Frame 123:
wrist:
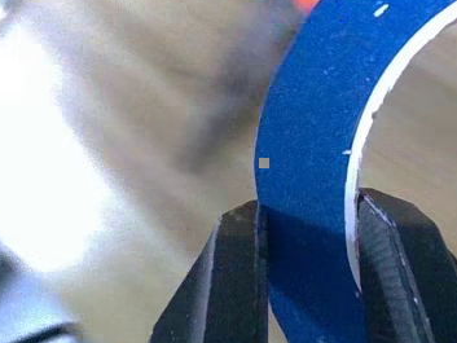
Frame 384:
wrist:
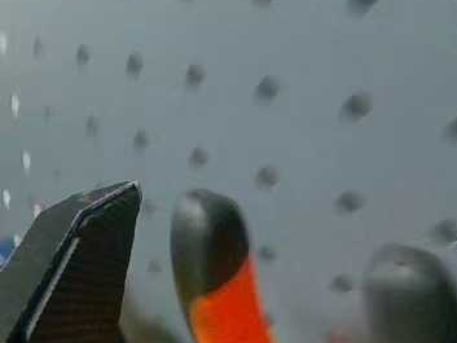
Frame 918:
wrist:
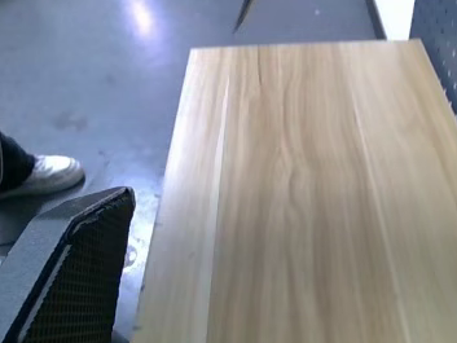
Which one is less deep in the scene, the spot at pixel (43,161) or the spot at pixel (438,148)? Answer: the spot at pixel (438,148)
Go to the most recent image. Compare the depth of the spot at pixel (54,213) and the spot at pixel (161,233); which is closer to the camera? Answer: the spot at pixel (54,213)
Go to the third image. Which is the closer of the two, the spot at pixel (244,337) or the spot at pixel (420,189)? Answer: the spot at pixel (244,337)
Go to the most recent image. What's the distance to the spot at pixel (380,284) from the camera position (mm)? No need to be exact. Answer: 372 millimetres
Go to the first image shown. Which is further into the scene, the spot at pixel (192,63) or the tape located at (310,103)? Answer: the spot at pixel (192,63)
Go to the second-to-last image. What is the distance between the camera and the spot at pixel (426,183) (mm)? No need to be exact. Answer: 119 millimetres
